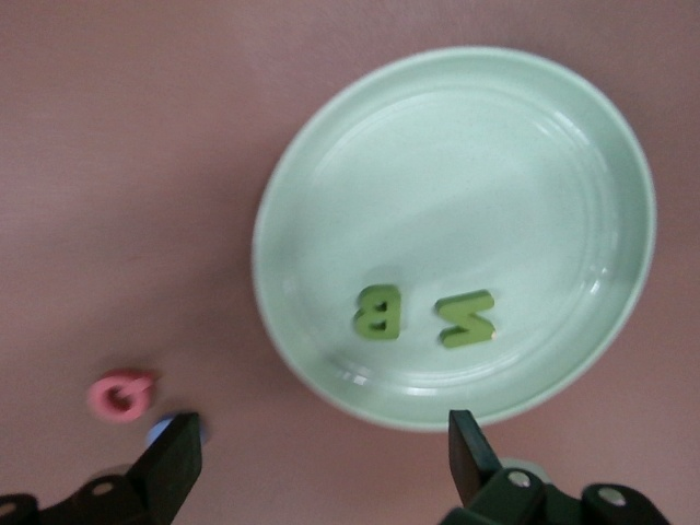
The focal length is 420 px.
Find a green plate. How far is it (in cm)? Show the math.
Pixel: (329, 197)
Edges: (264, 320), (644, 157)
Size in pixels = √((644 - 264)² + (320 - 157)²) = 413 px
True size ≈ 19.7 cm
Distance from the camera = focal length × true size / size in pixels = 420 × 19.7 / 413 = 20.0 cm
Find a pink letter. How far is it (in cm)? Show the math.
Pixel: (121, 396)
Edges: (88, 391), (152, 398)
Size in pixels = √((152 - 88)² + (398 - 391)²) = 64 px
True size ≈ 3.7 cm
Distance from the camera = focal length × true size / size in pixels = 420 × 3.7 / 64 = 24.3 cm
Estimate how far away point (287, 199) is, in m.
0.20
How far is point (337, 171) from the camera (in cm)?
21.2
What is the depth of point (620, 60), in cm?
20.6
